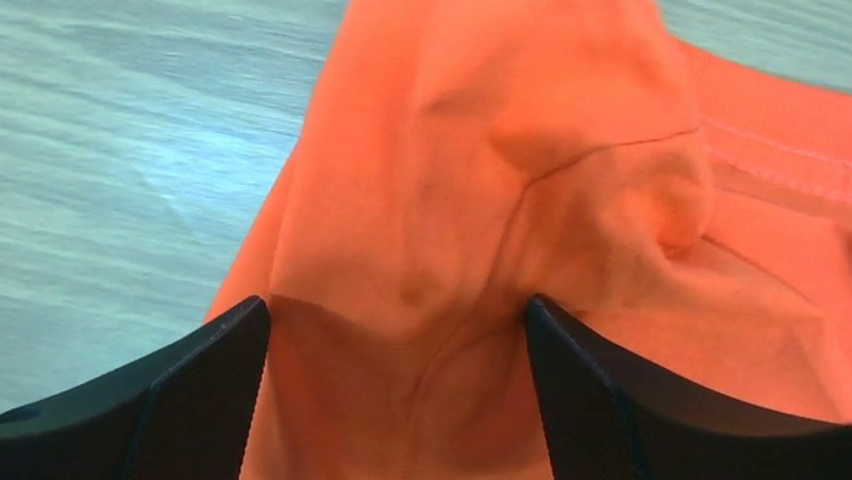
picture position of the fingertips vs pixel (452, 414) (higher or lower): Higher.
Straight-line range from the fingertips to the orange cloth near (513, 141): 2 in.
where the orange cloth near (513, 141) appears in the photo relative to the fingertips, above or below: Above.
